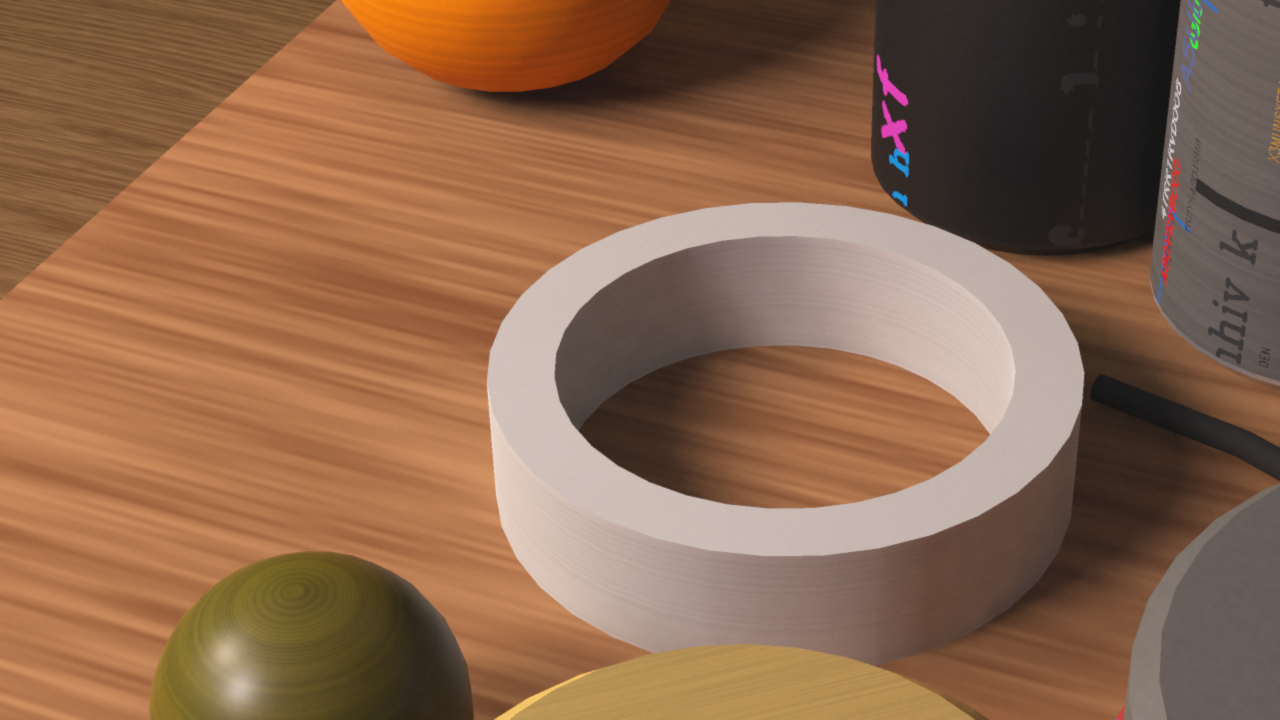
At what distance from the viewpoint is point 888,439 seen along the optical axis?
0.43 m

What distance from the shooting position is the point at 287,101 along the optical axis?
527 mm

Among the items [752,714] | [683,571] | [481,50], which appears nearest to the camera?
[752,714]

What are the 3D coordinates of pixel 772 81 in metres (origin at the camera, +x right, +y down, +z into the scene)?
(0.029, -0.060, 0.528)

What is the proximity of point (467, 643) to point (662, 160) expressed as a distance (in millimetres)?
148

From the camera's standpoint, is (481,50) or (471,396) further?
(481,50)

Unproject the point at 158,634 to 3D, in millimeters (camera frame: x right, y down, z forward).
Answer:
(-77, 44, 391)

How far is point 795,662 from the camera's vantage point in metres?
0.19

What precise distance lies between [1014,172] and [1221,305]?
0.163 ft

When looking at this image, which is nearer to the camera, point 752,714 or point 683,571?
point 752,714

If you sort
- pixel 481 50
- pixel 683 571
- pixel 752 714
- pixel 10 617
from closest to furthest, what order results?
pixel 752 714 → pixel 683 571 → pixel 10 617 → pixel 481 50

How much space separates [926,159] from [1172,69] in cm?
4.9

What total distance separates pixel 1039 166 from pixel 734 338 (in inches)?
2.58

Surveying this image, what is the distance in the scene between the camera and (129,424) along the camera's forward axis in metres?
0.44

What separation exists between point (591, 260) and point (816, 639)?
0.09 meters

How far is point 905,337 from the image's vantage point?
438 millimetres

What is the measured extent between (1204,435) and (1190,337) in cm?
2.6

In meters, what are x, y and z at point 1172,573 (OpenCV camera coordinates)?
(0.041, 0.017, 0.191)

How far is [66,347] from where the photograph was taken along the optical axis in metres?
0.46

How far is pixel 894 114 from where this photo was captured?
470 mm

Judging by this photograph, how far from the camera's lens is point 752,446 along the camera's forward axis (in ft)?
1.40

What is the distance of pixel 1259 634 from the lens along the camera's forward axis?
183mm
